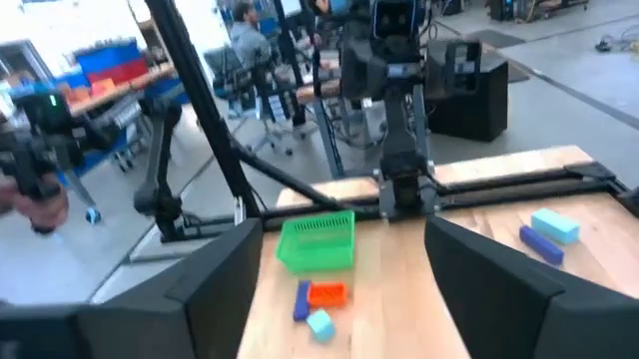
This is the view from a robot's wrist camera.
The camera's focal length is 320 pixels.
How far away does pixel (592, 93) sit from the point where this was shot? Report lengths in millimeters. Approximately 2712 mm.
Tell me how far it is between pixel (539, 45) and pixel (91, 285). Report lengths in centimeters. Just about 544.9 cm.
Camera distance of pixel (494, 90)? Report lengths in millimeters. Roughly 2264 mm.
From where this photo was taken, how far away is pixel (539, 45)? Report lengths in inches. The depth is 164.6 in.
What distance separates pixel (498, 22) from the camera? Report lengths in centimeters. Somewhere near 541.2 cm.
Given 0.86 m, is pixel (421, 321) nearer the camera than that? Yes.
